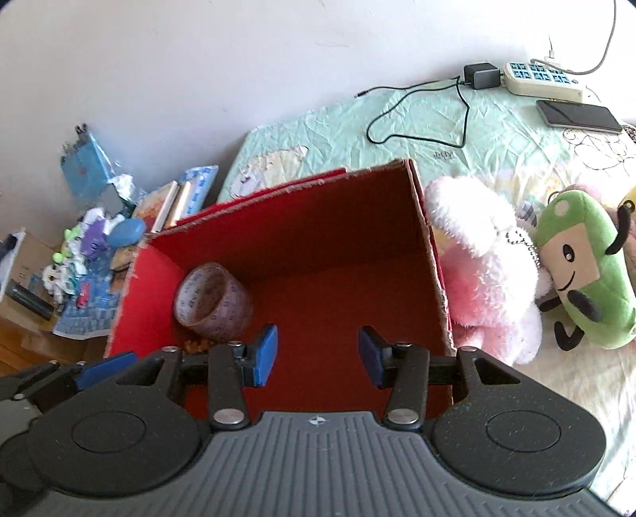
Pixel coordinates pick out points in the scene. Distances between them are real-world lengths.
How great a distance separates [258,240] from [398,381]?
248 millimetres

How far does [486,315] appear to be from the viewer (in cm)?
16.2

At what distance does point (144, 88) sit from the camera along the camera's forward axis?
1.771ft

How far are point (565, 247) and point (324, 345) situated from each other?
9.52 inches

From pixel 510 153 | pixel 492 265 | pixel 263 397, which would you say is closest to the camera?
pixel 492 265

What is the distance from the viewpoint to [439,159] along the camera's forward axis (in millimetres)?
379

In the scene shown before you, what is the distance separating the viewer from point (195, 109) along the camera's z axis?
60.1 cm

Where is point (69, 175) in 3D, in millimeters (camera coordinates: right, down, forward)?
(-816, -267, 686)

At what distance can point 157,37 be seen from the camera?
435mm

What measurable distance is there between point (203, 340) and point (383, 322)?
0.660 feet

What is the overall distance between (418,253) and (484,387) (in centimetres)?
25.3

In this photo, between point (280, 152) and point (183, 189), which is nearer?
point (280, 152)

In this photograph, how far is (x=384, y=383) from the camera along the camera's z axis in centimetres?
9.1

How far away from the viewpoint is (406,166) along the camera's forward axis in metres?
0.209

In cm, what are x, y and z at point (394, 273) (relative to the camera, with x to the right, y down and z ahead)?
(8.1, 1.6, 30.9)

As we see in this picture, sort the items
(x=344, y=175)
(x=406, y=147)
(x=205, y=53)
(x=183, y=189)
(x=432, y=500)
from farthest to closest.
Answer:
(x=183, y=189)
(x=205, y=53)
(x=406, y=147)
(x=344, y=175)
(x=432, y=500)

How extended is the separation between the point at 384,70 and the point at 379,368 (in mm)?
592

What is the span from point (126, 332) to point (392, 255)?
0.294 meters

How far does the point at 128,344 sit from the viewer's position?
251 mm

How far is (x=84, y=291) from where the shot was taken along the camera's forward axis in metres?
0.615

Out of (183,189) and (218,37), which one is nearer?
(218,37)

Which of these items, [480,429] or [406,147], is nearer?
[480,429]

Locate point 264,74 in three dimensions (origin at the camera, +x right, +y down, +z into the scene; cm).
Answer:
(-11.4, -38.4, 53.0)
